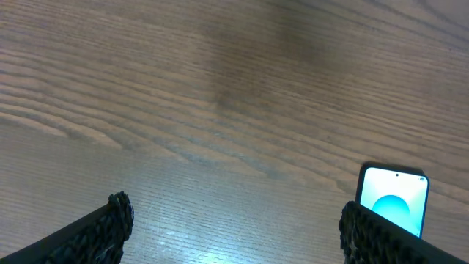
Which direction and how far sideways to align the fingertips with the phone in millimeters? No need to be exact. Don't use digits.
one hundred seventy-five millimetres right
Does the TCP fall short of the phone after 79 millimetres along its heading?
yes
